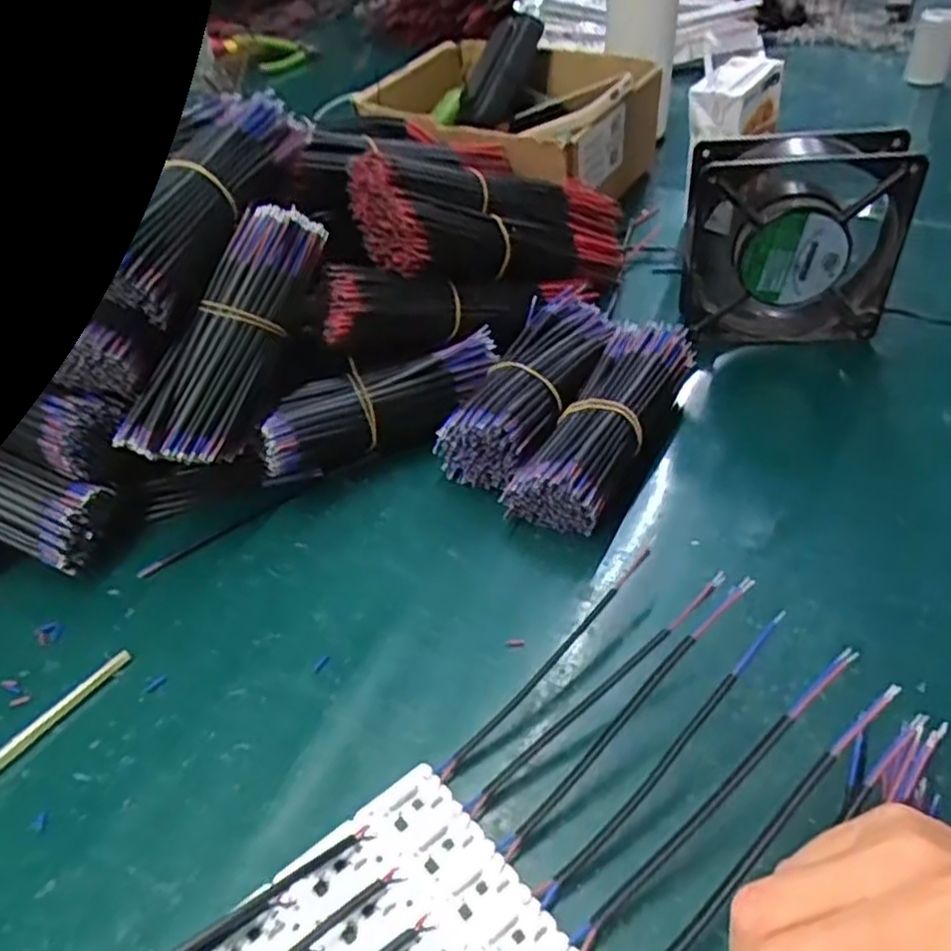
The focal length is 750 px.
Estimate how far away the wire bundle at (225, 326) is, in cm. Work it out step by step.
Opposite edges: (309, 219), (166, 461)
Real size ≈ 15.1 cm
Apparent size = √((309 − 166)² + (461 − 219)²) = 281 px
Distance from the camera = focal length × real size / apparent size = 750 × 15.1 / 281 = 40.3 cm
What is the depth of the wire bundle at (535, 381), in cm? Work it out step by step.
Opposite edges: (594, 304), (453, 482)
Real size ≈ 13.8 cm
Apparent size = √((594 − 453)² + (482 − 304)²) = 227 px
Distance from the camera = focal length × real size / apparent size = 750 × 13.8 / 227 = 45.6 cm
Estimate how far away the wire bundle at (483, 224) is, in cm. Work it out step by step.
Opposite edges: (346, 202), (624, 253)
Real size ≈ 19.1 cm
Apparent size = √((624 − 346)² + (253 − 202)²) = 283 px
Distance from the camera = focal length × real size / apparent size = 750 × 19.1 / 283 = 50.6 cm
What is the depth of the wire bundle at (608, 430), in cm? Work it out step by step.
Opposite edges: (666, 324), (538, 526)
Real size ≈ 13.5 cm
Apparent size = √((666 − 538)² + (526 − 324)²) = 239 px
Distance from the camera = focal length × real size / apparent size = 750 × 13.5 / 239 = 42.4 cm
